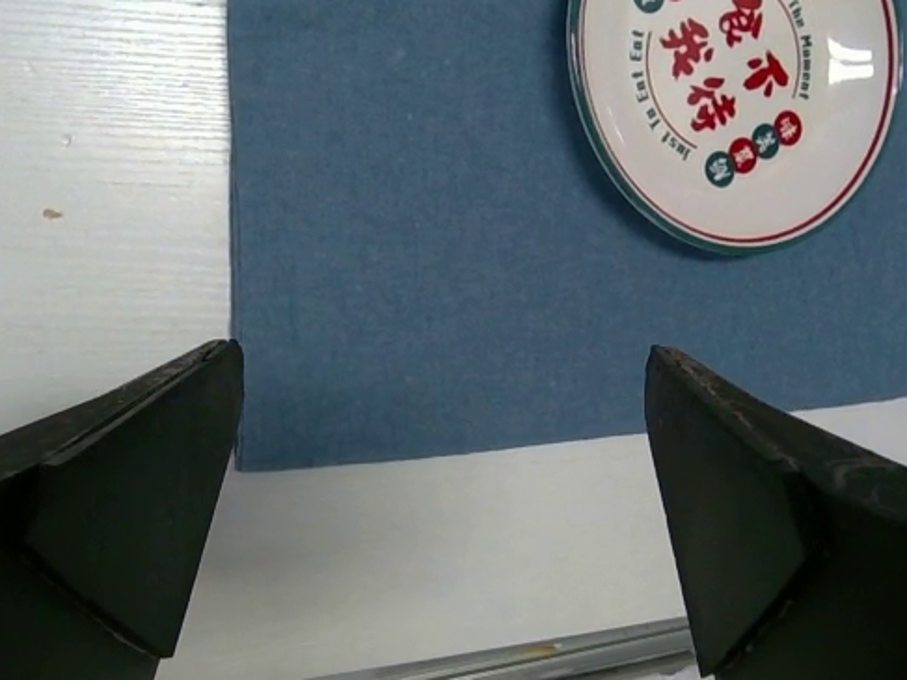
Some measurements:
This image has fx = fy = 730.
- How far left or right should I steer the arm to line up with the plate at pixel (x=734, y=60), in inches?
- right by 5.6 in
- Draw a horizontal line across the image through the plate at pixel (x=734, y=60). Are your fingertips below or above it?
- below
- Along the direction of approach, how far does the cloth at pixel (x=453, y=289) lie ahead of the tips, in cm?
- 12.8 cm
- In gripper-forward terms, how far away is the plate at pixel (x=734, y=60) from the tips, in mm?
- 244 mm
